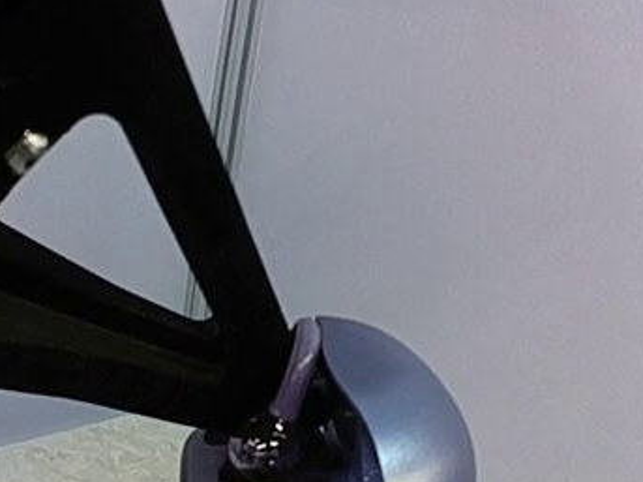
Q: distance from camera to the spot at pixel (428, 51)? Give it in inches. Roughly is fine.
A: About 22 in.
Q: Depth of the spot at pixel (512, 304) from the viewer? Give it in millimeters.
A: About 507 mm.
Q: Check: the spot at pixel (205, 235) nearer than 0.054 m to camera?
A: No.
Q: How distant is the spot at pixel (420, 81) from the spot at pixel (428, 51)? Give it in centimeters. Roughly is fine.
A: About 3 cm.
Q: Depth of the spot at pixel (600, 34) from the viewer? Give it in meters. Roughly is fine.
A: About 0.44 m.
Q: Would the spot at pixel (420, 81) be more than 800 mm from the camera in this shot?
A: No.
